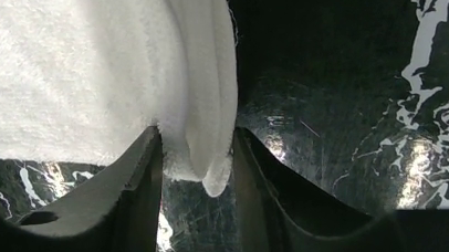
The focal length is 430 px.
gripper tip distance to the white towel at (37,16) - 0.068m
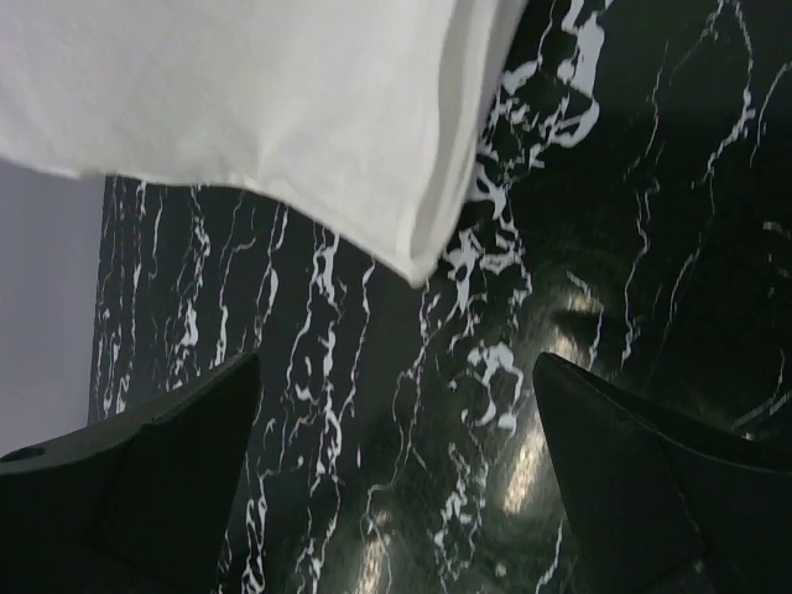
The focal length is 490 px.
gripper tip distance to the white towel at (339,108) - 0.182m
